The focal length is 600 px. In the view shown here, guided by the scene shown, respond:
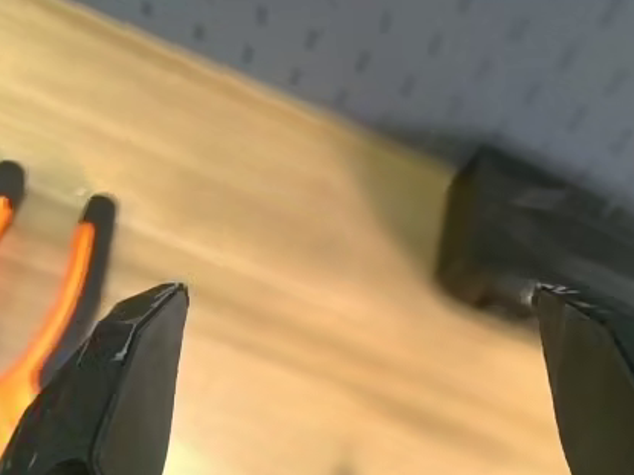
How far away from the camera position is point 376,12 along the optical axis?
0.843 ft

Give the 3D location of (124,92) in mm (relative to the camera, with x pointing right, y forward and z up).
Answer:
(-86, 272, 65)

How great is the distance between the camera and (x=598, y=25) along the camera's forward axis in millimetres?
240

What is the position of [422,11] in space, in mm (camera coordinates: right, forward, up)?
(43, 252, 93)

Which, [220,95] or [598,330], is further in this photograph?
[220,95]

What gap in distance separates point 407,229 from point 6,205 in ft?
0.558

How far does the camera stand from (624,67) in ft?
0.826

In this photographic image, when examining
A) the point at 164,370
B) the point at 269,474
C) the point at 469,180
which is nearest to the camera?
the point at 164,370

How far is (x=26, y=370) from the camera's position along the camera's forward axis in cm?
18.5

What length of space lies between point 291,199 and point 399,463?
4.78 inches

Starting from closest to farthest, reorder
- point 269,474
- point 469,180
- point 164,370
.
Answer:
point 164,370, point 269,474, point 469,180

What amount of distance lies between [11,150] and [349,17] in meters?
0.149

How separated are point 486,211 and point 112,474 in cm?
21.6

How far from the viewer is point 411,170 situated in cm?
30.8

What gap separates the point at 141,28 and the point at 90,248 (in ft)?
0.408

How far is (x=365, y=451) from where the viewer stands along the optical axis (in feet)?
0.735

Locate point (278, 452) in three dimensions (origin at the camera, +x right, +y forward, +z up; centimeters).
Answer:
(-1.4, 21.3, -7.8)

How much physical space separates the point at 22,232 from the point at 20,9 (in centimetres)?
11.8

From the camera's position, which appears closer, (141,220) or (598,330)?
(598,330)

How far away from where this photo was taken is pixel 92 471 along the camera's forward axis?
75mm

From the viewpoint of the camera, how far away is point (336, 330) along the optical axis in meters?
0.247

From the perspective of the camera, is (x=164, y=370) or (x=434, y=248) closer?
(x=164, y=370)

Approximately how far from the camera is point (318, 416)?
0.225 metres
